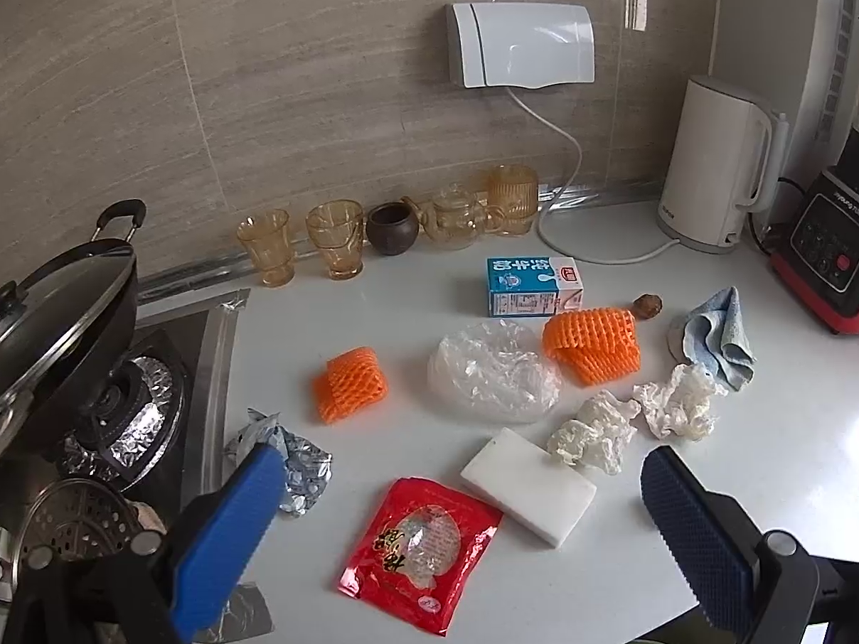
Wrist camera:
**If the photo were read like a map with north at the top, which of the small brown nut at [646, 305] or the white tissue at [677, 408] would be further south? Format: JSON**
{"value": "the white tissue"}

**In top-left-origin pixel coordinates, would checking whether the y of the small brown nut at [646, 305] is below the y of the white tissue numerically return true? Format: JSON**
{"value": "yes"}

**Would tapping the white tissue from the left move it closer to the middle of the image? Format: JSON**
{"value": "no"}

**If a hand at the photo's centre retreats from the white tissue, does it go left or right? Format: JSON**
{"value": "left"}

